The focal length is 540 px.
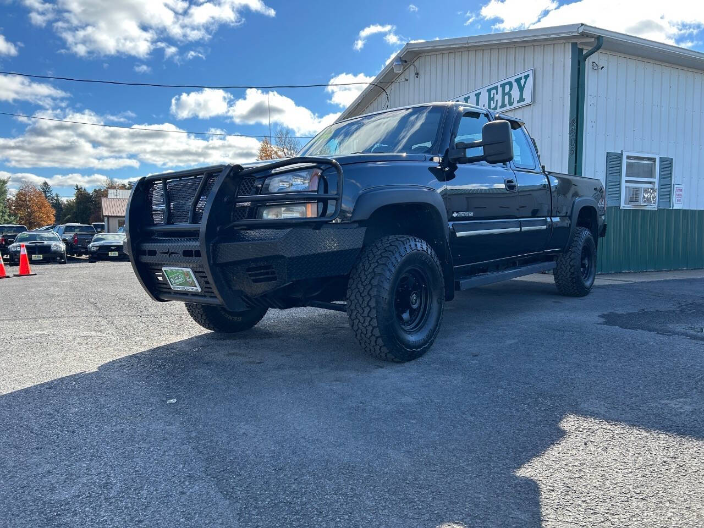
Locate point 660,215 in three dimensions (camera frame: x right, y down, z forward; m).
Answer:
(6.59, -1.03, 11.58)

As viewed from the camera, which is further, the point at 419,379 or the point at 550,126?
the point at 550,126

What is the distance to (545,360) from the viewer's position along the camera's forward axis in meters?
3.98

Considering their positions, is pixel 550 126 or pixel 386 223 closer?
pixel 386 223

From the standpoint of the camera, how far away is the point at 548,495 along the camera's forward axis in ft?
6.90

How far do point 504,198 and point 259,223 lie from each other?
2.76 metres

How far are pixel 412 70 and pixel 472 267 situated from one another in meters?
10.9

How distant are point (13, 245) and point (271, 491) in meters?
19.4

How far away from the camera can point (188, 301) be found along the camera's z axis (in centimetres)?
396

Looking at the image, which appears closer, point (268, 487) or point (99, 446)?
point (268, 487)

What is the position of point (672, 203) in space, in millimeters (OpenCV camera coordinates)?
(7016, -1331, 11875)

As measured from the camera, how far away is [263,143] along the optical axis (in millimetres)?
39188

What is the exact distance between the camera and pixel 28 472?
7.63ft

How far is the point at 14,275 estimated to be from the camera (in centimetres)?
1344

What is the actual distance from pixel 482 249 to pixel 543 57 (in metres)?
7.17

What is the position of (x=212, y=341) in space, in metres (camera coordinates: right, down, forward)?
(-1.24, 0.68, 4.79)

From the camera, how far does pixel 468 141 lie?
4.92m

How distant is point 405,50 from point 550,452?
12.9m

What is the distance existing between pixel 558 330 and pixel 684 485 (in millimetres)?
2901

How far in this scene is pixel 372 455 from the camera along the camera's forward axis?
2.46 m

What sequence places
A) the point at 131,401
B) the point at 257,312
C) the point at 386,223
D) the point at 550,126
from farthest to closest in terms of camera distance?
the point at 550,126
the point at 257,312
the point at 386,223
the point at 131,401

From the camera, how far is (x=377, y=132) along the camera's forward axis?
4777 mm

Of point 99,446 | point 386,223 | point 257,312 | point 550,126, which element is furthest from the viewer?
point 550,126
